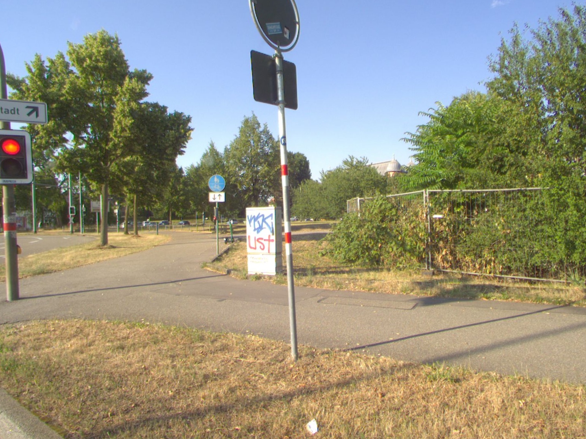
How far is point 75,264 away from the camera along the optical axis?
1304 cm

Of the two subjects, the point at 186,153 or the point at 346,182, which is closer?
the point at 186,153

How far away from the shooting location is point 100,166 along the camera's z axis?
18214 millimetres

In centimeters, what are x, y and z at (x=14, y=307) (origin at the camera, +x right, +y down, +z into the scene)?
(-493, 150, 713)

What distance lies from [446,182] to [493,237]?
2.32 metres

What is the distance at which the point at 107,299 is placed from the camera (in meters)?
7.43

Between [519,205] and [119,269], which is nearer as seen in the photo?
[519,205]

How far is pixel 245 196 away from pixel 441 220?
866 inches

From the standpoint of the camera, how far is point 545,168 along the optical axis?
7567 millimetres

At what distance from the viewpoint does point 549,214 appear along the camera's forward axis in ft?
25.6

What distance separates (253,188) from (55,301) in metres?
23.1

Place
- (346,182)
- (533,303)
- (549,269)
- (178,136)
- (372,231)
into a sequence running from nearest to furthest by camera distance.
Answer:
(533,303)
(549,269)
(372,231)
(178,136)
(346,182)

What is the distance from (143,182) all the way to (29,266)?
52.3ft

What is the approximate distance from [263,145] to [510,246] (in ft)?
79.3

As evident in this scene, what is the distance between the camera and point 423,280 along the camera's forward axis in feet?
27.8

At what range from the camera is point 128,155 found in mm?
22123

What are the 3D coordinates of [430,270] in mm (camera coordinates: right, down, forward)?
(3224, 1160, 9292)

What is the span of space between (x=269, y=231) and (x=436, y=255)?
3957 mm

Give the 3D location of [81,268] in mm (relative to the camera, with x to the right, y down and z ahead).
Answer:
(-6471, 1439, 12328)

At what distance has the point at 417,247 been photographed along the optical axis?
378 inches

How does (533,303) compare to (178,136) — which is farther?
(178,136)

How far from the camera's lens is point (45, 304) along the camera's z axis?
7.23 metres

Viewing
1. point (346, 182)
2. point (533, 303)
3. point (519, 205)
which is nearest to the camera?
point (533, 303)
